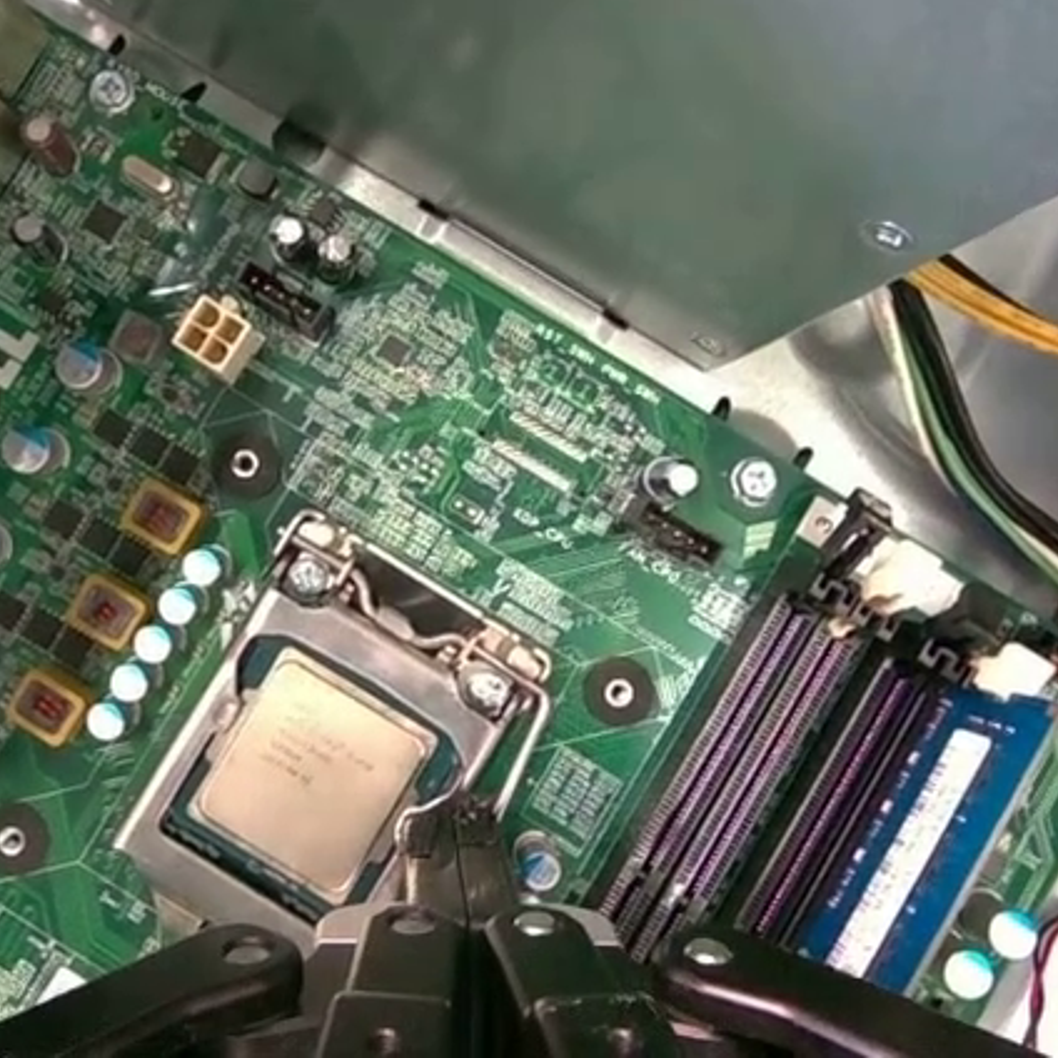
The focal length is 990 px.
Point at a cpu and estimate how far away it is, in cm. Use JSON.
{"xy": [315, 774], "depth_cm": 16.5}
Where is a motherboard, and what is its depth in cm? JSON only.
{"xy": [545, 462], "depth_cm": 17.5}
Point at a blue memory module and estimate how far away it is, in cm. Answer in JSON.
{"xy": [934, 819], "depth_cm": 14.9}
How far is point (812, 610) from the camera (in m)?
0.16
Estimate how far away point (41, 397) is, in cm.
17.5
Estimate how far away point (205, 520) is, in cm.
17.2
